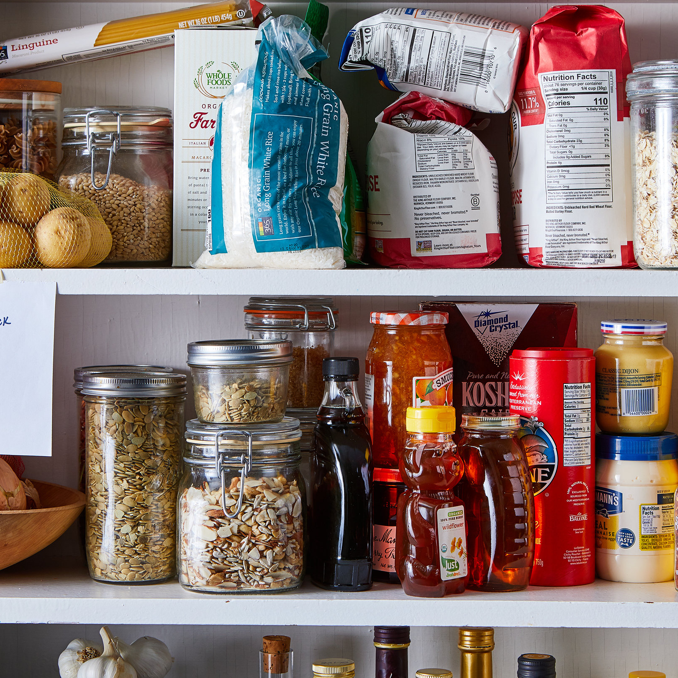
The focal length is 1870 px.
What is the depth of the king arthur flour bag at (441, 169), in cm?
162.9
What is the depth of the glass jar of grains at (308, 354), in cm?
168.0
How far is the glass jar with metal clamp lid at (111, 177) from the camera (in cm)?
165.1
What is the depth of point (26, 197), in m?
1.574
